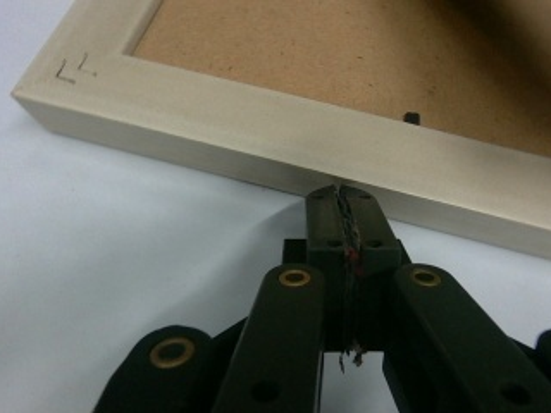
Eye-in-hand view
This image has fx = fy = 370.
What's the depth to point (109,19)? 15.4 cm or so.
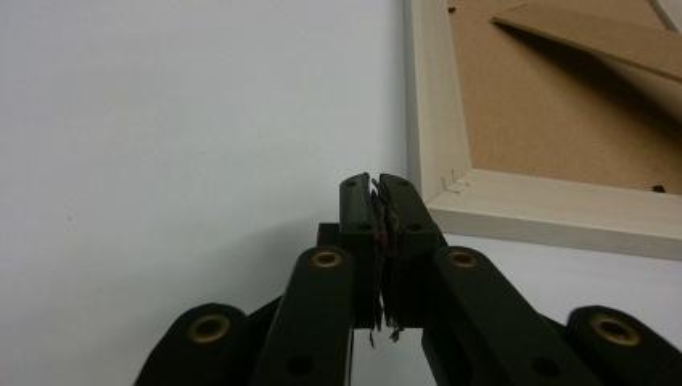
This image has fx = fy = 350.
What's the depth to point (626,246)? 14.6 cm or so.
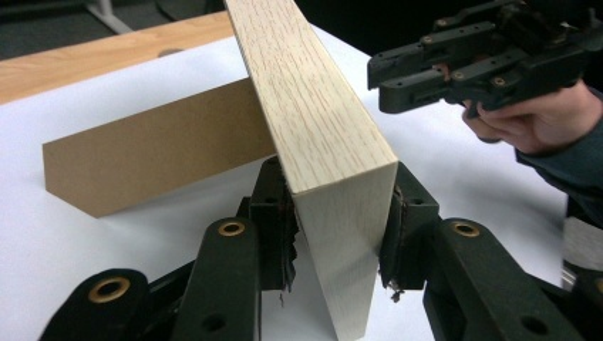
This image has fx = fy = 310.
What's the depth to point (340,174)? 6.1 cm or so.
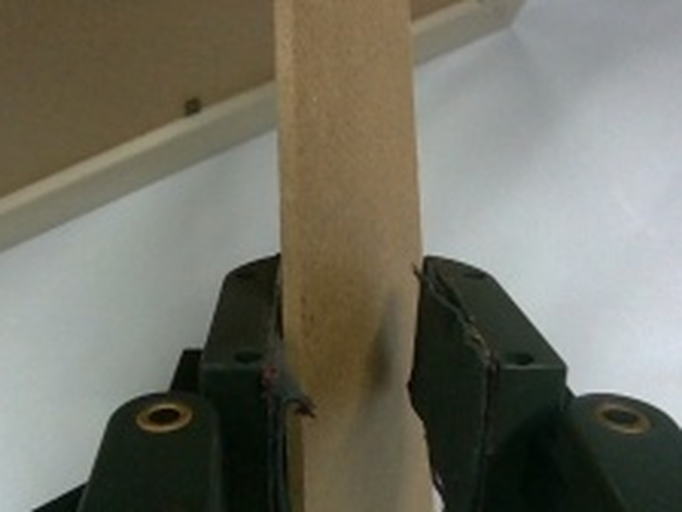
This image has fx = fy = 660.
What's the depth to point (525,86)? 22.7 cm or so.
